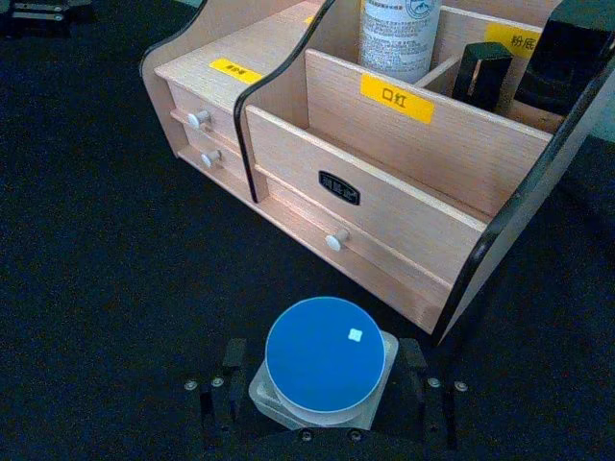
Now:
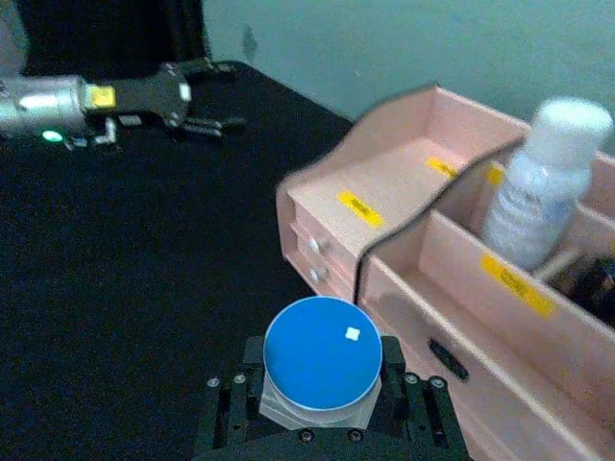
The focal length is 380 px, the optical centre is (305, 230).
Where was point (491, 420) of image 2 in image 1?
[391, 234]
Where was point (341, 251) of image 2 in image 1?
[224, 119]
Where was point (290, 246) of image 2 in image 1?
[179, 141]
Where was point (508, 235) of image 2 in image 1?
[382, 49]
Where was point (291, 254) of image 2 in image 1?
[183, 150]
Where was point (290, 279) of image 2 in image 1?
[185, 176]
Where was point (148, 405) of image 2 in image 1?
[43, 326]
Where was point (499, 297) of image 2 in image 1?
[385, 120]
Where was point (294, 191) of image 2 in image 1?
[162, 69]
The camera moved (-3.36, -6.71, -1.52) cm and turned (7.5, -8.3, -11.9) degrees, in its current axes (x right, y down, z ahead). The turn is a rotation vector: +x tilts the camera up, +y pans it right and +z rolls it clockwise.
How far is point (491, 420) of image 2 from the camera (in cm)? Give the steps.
In image 1: (391, 234)
Lens distortion: small
Corrected for the turn = (391, 234) rotated by (-7.5, 8.3, 11.9) degrees = (444, 310)
Parallax in y = 310 - 420 = -110 px
Pixels from centre = 310 - 230 = 80 px
Depth = (focal length * move down - pixels from centre * move ahead) / parallax = (380 * (-6.71) - 80 * (-1.52)) / (-110) = (-2549.8 - (-121.6)) / (-110) = -2428.2 / (-110) = 22.1 cm
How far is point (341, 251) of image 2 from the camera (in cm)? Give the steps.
In image 1: (224, 119)
Lens distortion: small
Corrected for the turn = (224, 119) rotated by (-7.5, 8.3, 11.9) degrees = (300, 164)
Parallax in y = 164 - 251 = -87 px
Pixels from centre = 164 - 230 = -66 px
Depth = (focal length * move down - pixels from centre * move ahead) / parallax = (380 * (-6.71) - (-66) * (-1.52)) / (-87) = (-2549.8 - 100.32) / (-87) = -2650.12 / (-87) = 30.5 cm
